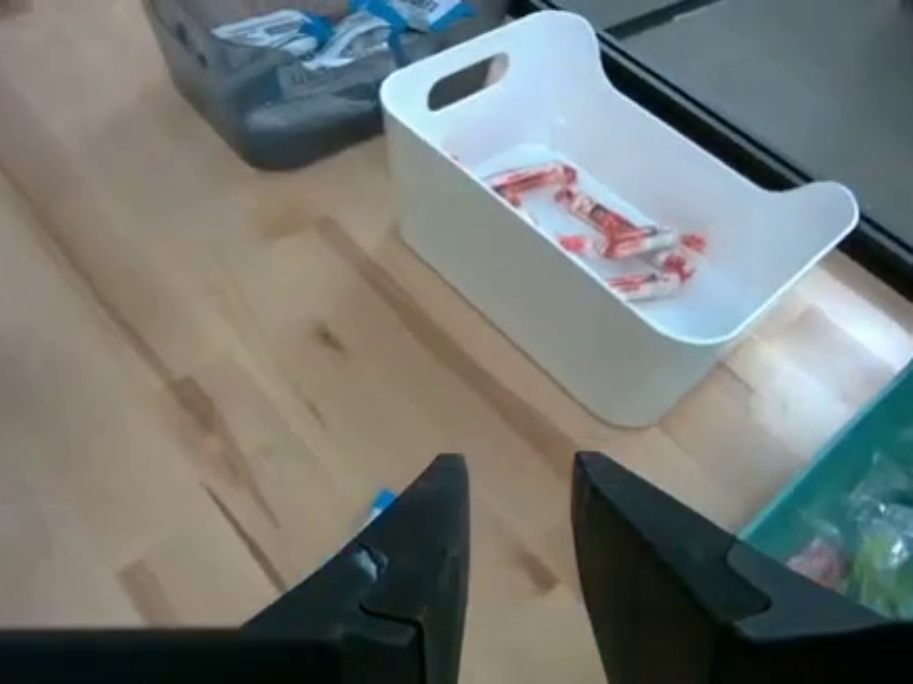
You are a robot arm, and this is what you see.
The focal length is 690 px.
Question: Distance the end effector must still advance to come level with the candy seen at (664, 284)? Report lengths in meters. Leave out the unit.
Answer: 0.252

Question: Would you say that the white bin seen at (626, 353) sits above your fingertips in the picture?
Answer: yes

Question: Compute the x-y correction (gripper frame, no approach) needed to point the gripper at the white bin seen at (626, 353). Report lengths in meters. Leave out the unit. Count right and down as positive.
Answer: +0.051, +0.031

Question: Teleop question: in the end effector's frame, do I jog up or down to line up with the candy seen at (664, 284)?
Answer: down

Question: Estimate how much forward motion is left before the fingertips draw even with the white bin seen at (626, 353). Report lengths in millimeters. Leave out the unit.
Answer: 158

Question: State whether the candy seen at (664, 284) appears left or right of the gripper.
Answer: right

